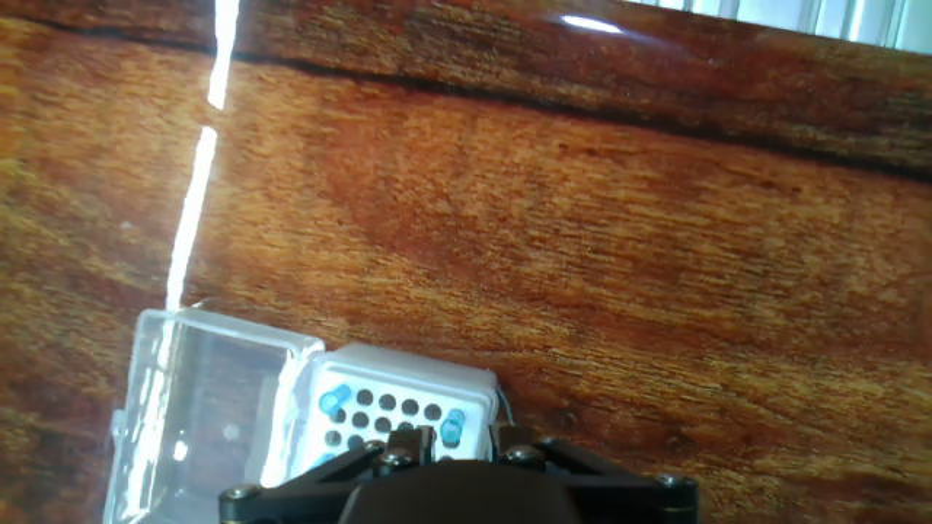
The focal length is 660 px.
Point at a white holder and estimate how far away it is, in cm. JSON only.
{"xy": [389, 412], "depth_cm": 29.8}
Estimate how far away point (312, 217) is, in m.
0.357
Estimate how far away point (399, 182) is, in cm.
35.2
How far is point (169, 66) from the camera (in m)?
0.361
